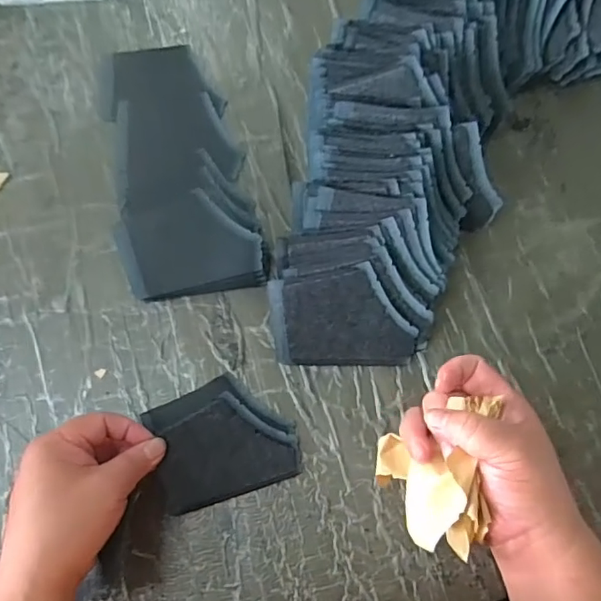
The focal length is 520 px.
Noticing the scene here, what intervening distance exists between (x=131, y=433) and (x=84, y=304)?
0.408 feet

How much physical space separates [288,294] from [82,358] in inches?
6.59

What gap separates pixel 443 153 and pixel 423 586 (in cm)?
30.5

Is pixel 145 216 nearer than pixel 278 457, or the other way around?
pixel 278 457

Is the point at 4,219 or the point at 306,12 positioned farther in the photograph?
the point at 306,12

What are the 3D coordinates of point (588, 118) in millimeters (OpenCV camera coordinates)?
(234, -142, 464)

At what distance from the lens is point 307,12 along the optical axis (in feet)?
1.656

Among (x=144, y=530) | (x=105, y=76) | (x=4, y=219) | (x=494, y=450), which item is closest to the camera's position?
(x=494, y=450)

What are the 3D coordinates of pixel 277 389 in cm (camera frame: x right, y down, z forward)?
(-1.8, 7.0, 39.1)

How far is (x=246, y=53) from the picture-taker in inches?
19.32

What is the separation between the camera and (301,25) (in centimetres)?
50.0

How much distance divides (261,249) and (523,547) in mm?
276

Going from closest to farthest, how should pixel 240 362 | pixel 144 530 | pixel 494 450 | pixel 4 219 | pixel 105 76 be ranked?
pixel 494 450, pixel 144 530, pixel 240 362, pixel 4 219, pixel 105 76

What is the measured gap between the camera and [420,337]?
0.391 meters

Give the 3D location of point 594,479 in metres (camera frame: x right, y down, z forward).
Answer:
(0.210, 0.131, 0.360)

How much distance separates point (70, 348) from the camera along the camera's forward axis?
402mm

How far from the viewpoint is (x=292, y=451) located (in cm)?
36.5

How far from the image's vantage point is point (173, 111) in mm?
470

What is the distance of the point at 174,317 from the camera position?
41.2 cm

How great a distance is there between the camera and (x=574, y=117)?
463mm

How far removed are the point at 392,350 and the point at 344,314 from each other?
46mm

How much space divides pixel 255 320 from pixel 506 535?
0.232 meters

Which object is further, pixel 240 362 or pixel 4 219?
pixel 4 219
